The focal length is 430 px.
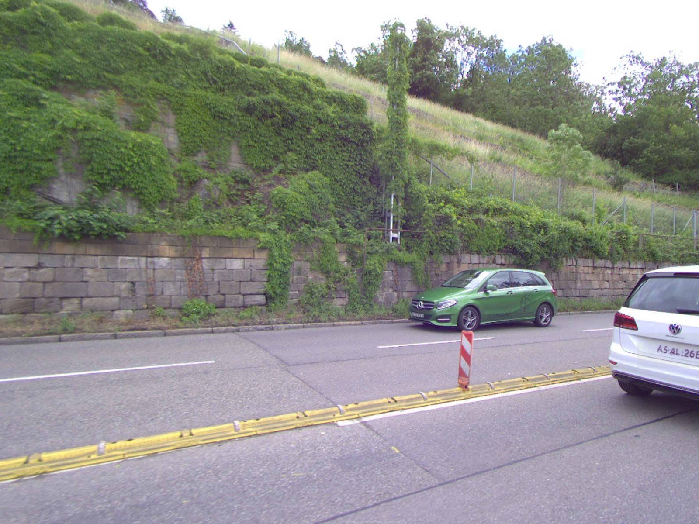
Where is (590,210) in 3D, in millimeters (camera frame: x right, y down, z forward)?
(11412, -2339, 19701)

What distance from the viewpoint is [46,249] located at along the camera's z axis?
9188mm

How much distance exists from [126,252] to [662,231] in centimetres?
2505

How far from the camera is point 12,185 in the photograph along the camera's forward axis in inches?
380

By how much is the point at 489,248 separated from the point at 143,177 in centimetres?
1060

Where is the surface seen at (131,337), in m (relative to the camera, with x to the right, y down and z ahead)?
(-4.44, 1.48, 9.06)

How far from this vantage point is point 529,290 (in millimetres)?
11191

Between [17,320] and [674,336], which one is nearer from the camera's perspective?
[674,336]

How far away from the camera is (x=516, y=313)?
437 inches

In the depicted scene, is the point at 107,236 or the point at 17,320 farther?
the point at 107,236

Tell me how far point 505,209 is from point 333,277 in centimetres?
702

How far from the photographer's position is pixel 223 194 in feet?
38.9

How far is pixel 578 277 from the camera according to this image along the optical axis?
16.5 m

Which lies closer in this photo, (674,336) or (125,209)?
(674,336)

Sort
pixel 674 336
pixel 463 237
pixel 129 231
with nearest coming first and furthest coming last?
pixel 674 336
pixel 129 231
pixel 463 237

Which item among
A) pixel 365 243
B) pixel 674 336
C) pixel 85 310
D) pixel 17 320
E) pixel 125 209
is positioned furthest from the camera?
pixel 365 243

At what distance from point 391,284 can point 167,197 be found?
6472 millimetres

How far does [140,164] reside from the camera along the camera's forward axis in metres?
10.6

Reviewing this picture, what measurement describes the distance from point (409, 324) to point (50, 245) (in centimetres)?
821

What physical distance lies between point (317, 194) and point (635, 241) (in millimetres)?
15083

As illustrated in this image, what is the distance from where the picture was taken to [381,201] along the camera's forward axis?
45.0ft

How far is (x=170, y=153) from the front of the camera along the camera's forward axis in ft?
39.7

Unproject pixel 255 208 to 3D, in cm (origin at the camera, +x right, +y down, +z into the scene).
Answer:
(-258, -142, 1210)
